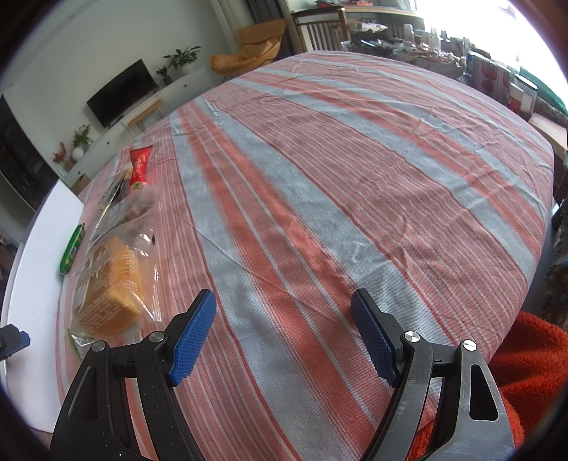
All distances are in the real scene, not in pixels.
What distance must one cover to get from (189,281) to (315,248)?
0.331ft

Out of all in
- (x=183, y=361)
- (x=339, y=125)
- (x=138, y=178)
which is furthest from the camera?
(x=138, y=178)

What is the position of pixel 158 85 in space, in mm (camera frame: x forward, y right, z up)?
(1957, -1548, 1876)

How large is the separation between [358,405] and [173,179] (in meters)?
0.300

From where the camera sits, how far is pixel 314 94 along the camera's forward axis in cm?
29.2

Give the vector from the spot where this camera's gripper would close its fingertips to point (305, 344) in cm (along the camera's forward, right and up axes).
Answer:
(-1.5, 1.3, -2.7)

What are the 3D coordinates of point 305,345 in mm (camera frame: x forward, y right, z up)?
(114, 14, -64)

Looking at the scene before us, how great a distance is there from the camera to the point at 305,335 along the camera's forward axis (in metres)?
0.117

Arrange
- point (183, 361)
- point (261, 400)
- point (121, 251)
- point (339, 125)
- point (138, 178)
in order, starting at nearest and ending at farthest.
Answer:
point (183, 361) → point (261, 400) → point (121, 251) → point (339, 125) → point (138, 178)

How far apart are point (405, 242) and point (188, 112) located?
51.6 cm

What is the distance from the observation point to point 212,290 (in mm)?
152

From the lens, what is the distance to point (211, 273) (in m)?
0.160

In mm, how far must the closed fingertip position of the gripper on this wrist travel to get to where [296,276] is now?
17

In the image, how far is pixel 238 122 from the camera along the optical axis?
0.977 feet

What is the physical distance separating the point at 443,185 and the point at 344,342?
14.7 cm

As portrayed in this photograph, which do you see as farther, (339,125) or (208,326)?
(339,125)

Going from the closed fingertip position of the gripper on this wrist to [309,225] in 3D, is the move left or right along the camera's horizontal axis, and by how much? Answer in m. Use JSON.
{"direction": "right", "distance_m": 0.020}

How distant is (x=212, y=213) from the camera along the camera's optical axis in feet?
0.644

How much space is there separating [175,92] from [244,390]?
2.930 meters

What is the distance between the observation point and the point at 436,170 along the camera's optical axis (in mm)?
153

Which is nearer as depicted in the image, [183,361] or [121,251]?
[183,361]

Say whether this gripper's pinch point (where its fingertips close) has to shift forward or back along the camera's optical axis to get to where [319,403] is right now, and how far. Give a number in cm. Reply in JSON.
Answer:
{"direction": "back", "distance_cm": 3.7}

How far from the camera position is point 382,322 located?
80 mm

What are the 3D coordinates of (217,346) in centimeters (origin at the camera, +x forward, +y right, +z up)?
(12.7, -4.2, -7.4)

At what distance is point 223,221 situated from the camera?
18.6 centimetres

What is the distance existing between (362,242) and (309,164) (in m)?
0.095
